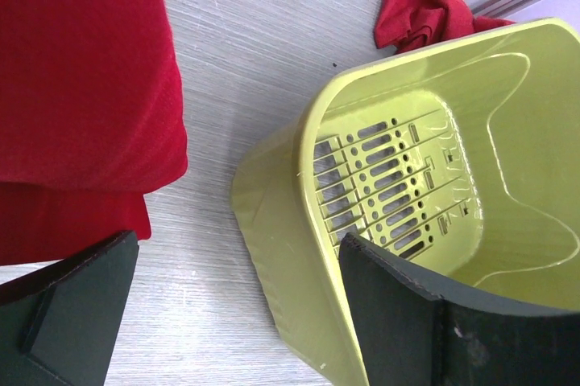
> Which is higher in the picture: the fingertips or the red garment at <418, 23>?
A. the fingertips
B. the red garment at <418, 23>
B. the red garment at <418, 23>
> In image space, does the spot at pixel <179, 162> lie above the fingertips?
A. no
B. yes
B. yes
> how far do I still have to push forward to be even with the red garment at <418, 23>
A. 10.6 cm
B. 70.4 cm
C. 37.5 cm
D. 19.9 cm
C. 37.5 cm
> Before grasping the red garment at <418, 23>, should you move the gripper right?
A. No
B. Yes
B. Yes
